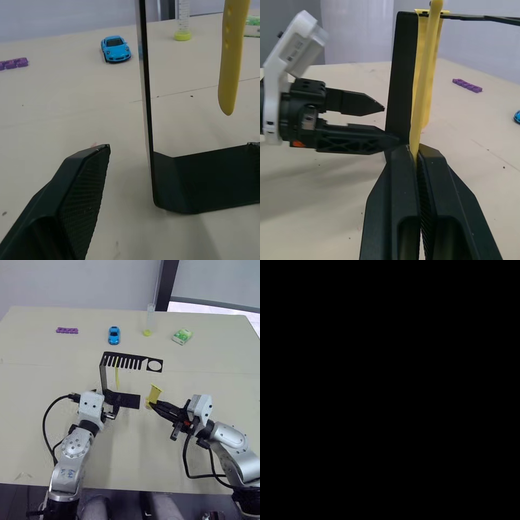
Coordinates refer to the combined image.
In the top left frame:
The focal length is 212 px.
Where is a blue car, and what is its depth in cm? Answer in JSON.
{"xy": [116, 47], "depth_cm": 36.9}
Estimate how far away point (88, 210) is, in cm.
7.4
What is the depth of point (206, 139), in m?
0.20
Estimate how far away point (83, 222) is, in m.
0.07
